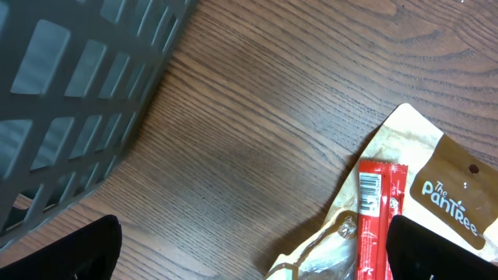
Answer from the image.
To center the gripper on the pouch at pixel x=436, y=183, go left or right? Right
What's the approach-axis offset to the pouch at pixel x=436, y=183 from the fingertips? 93 mm
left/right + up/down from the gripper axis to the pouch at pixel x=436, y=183 Right: 148 mm, down: 45 mm
